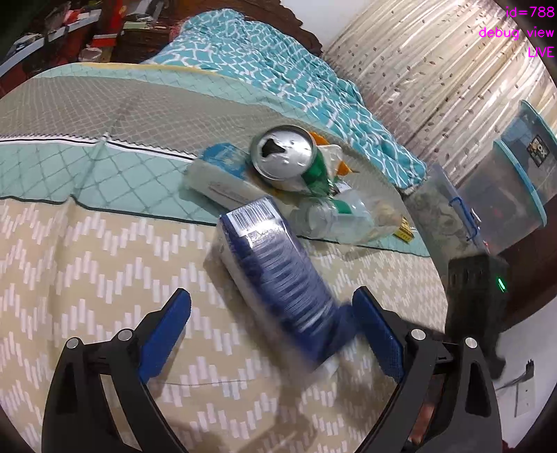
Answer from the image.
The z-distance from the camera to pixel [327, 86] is 129 centimeters.
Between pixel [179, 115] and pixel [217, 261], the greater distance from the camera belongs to pixel [179, 115].
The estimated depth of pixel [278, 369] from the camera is 14 centimeters.
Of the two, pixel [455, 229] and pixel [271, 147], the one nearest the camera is pixel [271, 147].
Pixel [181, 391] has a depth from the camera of 10 centimeters.
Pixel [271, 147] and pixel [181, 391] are 20 centimeters apart.
